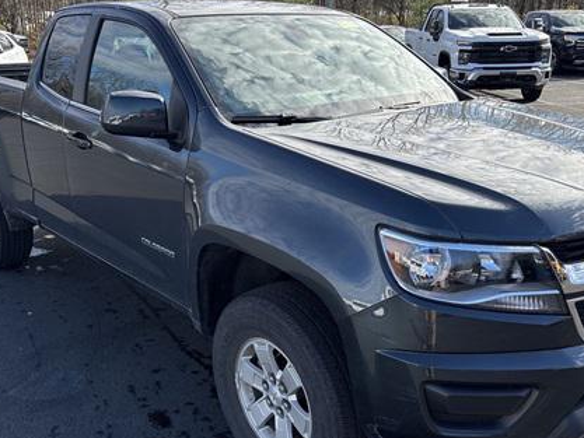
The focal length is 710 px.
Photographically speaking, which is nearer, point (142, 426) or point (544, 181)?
point (544, 181)

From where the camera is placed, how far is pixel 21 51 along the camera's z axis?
16952 millimetres

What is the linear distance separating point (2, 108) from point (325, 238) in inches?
126

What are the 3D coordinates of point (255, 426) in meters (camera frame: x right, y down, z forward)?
(-0.15, 0.83, 2.87)

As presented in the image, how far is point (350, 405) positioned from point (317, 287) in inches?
16.8

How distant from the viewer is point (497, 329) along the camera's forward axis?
2.12 m

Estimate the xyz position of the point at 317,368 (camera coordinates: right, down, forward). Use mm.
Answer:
(87, 516, 2458)

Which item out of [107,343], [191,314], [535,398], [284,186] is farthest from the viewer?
[107,343]

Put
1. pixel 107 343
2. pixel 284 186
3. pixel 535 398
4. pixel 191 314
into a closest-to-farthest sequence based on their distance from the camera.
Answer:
pixel 535 398 < pixel 284 186 < pixel 191 314 < pixel 107 343

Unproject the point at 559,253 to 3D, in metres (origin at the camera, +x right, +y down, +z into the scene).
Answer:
(0.82, 0.11, 2.18)

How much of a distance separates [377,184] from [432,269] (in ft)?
1.14

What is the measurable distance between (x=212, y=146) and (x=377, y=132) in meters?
0.70

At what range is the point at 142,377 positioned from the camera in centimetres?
378

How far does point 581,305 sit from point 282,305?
101 centimetres

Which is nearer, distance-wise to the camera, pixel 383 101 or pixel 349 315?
pixel 349 315

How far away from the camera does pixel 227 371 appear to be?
2.94 metres

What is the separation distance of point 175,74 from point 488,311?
71.2 inches

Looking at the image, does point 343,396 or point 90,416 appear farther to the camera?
point 90,416

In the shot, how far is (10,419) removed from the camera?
3.38 metres

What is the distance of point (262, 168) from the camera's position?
106 inches

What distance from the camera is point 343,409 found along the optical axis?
244 centimetres

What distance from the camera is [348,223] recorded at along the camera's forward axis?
2330 millimetres

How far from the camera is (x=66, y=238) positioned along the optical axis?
13.9 feet
